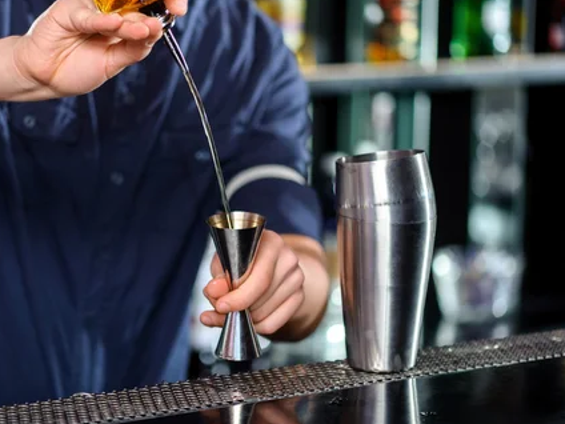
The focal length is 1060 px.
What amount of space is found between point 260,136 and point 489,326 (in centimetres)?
153

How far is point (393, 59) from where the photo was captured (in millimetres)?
2843

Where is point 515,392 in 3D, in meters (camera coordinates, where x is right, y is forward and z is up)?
(0.24, 1.09, -0.18)

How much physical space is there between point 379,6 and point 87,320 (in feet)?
4.80

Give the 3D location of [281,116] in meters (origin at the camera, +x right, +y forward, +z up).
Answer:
(0.00, 1.74, 0.16)

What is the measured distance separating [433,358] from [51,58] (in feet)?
1.78

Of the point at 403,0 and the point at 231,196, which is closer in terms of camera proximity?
the point at 231,196

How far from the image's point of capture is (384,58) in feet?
9.28

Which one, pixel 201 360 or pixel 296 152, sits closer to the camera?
pixel 296 152

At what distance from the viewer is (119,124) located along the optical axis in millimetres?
1678

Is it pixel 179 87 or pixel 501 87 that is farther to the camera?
pixel 501 87

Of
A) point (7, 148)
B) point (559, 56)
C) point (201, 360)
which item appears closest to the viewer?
point (7, 148)

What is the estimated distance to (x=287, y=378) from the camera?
1138 millimetres

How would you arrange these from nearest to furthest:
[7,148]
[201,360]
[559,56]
[7,148] < [201,360] < [559,56]

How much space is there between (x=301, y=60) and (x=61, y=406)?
175cm

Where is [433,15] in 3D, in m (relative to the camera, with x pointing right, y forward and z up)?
(0.42, 2.93, 0.54)

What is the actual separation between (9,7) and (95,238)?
385mm

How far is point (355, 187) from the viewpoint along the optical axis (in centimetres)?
111

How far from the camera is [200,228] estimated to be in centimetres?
177

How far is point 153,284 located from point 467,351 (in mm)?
640

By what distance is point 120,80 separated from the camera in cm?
168

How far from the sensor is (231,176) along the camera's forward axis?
1.69 meters

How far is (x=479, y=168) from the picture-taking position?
324 cm
